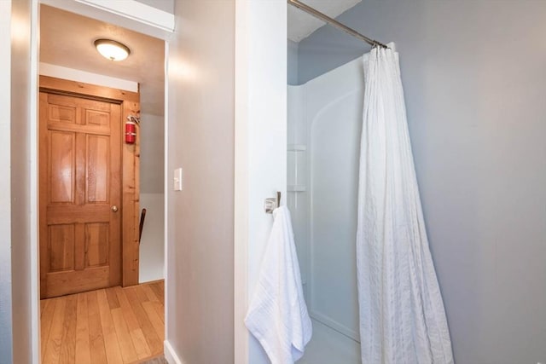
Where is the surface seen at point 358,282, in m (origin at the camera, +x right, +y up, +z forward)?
(0.50, -0.59, 1.47)

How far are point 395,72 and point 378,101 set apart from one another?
0.67 ft

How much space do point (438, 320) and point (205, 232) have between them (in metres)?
1.26

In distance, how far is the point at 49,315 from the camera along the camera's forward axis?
2.17 metres

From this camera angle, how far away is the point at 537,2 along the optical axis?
107 cm

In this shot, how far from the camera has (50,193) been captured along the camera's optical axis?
2.49 metres

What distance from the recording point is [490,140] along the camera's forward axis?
3.95ft

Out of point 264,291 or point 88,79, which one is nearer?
point 264,291

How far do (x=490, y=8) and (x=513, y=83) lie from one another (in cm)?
39

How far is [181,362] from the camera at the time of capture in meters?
1.45

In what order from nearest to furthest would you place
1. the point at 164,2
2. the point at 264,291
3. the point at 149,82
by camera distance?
1. the point at 264,291
2. the point at 164,2
3. the point at 149,82

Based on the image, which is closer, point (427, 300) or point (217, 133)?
point (217, 133)

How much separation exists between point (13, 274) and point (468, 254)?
1839 millimetres

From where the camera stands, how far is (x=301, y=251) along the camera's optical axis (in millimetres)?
2121

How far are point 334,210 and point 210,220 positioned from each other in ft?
3.59

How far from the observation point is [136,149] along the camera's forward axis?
2871 millimetres

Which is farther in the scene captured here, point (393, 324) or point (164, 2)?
point (164, 2)

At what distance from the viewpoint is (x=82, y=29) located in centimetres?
188

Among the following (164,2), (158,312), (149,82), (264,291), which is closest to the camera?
(264,291)

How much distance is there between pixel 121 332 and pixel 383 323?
75.1 inches

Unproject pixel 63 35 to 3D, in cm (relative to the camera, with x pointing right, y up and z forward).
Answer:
(-161, 113, 194)

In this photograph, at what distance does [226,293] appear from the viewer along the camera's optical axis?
97 centimetres

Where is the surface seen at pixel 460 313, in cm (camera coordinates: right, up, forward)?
(95, -67, 128)
